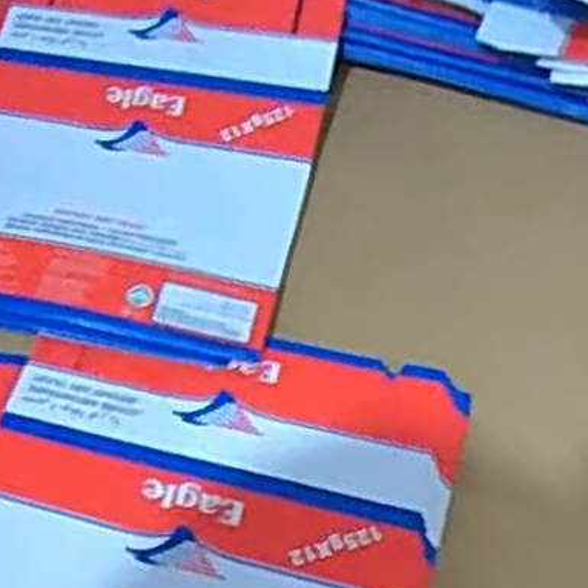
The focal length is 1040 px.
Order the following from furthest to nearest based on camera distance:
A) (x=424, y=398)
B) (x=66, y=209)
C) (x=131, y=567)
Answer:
(x=66, y=209), (x=424, y=398), (x=131, y=567)

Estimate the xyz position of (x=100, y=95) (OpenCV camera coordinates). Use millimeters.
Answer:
(-134, -137, 717)

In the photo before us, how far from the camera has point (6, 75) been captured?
29.22 inches

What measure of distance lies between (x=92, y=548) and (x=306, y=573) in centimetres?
11.0

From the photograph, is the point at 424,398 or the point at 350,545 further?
the point at 424,398

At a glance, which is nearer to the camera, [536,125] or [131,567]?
[131,567]

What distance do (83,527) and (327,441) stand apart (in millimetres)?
143

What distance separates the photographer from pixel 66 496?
0.551 metres

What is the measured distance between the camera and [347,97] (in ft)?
2.373

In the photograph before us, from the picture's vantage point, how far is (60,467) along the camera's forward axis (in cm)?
56.4

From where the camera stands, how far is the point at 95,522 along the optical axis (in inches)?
21.26

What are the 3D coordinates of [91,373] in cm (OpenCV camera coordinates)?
(-11.8, 4.7, 60.1)

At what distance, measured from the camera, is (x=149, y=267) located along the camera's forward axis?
25.10 inches

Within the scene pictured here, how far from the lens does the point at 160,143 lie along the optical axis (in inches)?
27.73

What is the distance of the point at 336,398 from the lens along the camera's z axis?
1.974ft

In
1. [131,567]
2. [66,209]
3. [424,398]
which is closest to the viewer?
[131,567]

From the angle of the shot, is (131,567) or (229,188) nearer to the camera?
(131,567)

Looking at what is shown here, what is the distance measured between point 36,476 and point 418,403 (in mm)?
218

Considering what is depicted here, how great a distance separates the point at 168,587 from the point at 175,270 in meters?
0.201

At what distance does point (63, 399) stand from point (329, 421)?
0.152 m

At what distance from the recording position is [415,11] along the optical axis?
2.406ft

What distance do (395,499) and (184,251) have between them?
20.1 cm

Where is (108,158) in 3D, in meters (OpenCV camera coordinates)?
(-0.125, -0.091, 0.699)
